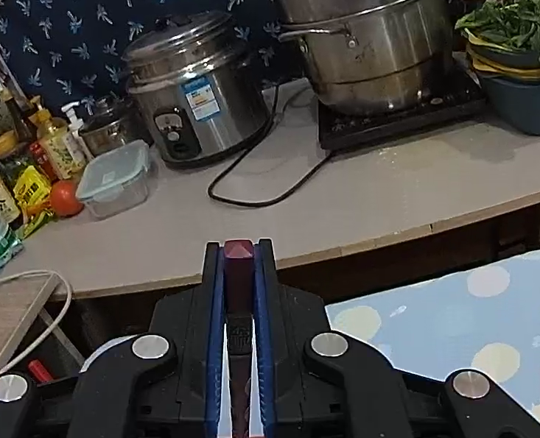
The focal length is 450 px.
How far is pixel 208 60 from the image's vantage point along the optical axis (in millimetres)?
778

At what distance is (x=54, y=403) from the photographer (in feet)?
0.239

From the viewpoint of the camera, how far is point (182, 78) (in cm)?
76.9

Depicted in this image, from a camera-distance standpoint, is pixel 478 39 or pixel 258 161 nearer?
pixel 478 39

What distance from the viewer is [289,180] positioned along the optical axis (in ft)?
2.386

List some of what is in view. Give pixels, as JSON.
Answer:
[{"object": "dark red chopstick", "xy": [239, 394]}]

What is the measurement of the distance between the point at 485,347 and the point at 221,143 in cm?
60.0

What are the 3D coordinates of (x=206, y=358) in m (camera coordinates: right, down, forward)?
(-0.012, 0.027, 0.083)

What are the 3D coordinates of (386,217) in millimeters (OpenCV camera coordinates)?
(149, 1, 573)

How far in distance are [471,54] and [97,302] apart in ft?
2.443

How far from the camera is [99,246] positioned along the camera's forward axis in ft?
2.497

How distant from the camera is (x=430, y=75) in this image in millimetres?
669

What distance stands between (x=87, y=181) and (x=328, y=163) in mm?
471

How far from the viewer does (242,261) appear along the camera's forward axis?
0.374 ft

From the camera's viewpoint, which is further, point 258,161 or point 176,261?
point 258,161

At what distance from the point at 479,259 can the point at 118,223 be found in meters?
0.634

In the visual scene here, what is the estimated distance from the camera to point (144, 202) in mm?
843
